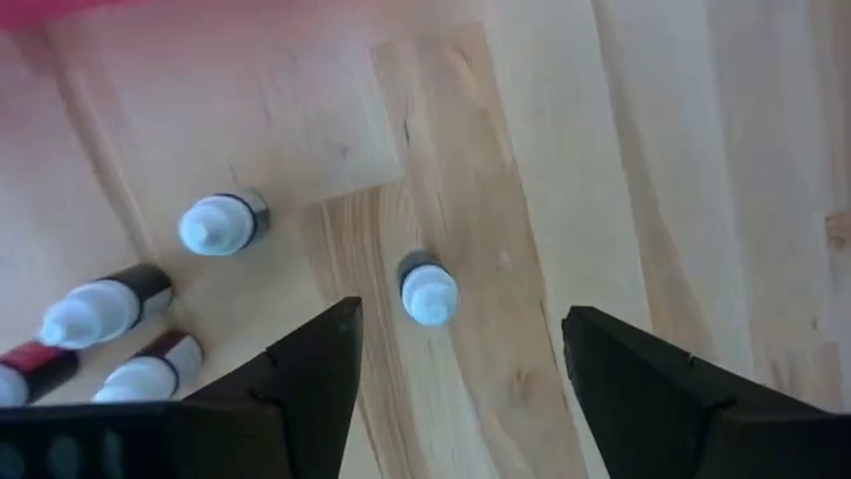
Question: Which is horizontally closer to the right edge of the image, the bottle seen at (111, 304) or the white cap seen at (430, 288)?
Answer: The white cap

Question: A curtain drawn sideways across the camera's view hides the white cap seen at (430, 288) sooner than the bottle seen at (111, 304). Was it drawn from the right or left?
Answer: Right

